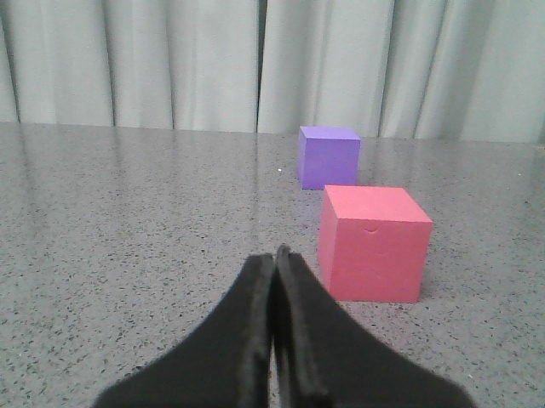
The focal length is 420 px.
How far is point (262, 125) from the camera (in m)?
0.71
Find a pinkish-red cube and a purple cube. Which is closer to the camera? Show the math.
Pinkish-red cube: at (375, 231), depth ≈ 26.0 cm
Purple cube: at (328, 149), depth ≈ 45.6 cm
Depths: 26.0 < 45.6
Closer: pinkish-red cube
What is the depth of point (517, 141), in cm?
74.7
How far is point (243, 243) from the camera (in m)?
0.34
